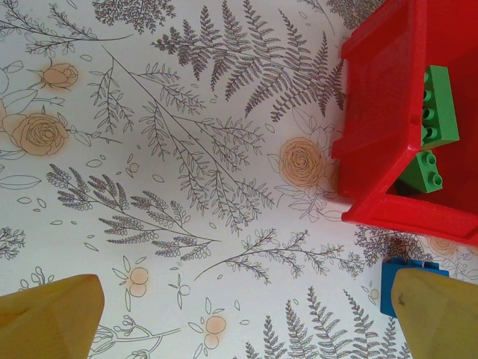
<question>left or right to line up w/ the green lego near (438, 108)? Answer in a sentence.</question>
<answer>In this image, the green lego near (438, 108) sits on the gripper's right.</answer>
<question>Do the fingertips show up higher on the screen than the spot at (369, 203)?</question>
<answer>Nope.</answer>
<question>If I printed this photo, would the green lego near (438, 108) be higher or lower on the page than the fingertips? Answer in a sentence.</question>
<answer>The green lego near (438, 108) is higher in the photo.</answer>
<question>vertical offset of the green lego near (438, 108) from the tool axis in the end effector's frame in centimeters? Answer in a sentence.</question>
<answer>For the arm to point straight at the green lego near (438, 108), its up/down shift in the gripper's own frame is 2.2 cm up.</answer>
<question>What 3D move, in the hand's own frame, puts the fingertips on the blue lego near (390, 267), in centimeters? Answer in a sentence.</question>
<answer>The fingertips will meet the blue lego near (390, 267) after a gripper-frame move of 11.3 cm to the right, 8.6 cm down and 10.3 cm forward.</answer>
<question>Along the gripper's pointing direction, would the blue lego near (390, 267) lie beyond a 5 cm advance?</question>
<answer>Yep</answer>
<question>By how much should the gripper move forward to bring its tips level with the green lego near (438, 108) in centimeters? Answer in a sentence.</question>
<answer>Only counting the approach direction, the green lego near (438, 108) is forward of the fingertip plane by 16.3 cm.</answer>
